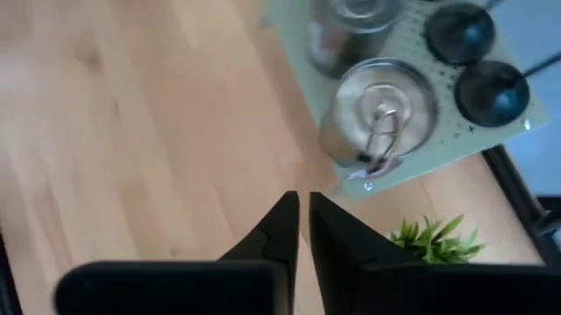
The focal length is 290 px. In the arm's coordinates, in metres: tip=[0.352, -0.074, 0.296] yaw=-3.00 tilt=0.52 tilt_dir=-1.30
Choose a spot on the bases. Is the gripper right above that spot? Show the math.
Bases: pixel (478, 62)
Going straight down, the gripper lands at: (302, 202)
Gap right in the image ≈ 0.176 m
Gap up in the image ≈ 0.139 m
Image right, in the arm's axes = (cos(yaw), sin(yaw)) = (cos(-3.00), sin(-3.00)) = (-0.990, -0.141)
Image up, in the arm's axes = (-sin(yaw), cos(yaw)) = (0.141, -0.990)
Move = gap right × image right + gap up × image up = 0.176 × (-0.990, -0.141) + 0.139 × (0.141, -0.990) = (-0.155, -0.162) m
Target = tip + move = (0.352, -0.074) + (-0.155, -0.162) = (0.197, -0.236) m
Length of the move = √((-0.155)² + (-0.162)²) = 0.224 m
Lined up (within 0.02 m)? 0.224 ≥ 0.02, so no
